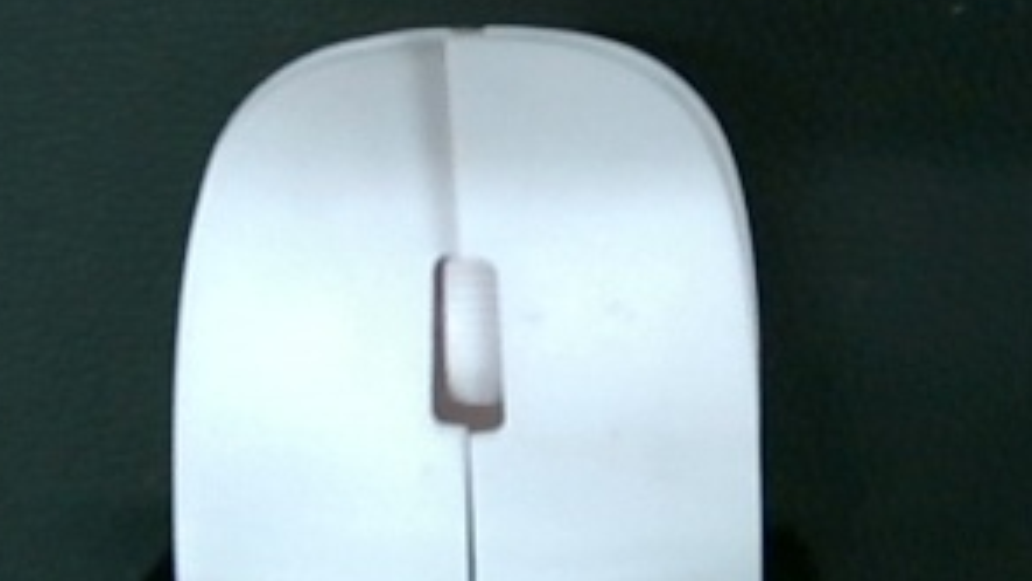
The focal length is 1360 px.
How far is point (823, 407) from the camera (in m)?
0.154
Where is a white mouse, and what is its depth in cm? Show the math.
Pixel: (467, 348)
Edges: (176, 490), (757, 490)
Size in the image = 757 − 176 = 581 px
Physical size ≈ 5.8 cm
Depth = focal length × physical size ÷ size in the image = 1360 × 5.8 ÷ 581 = 13.6 cm
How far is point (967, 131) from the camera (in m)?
0.149
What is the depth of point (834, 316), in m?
0.152
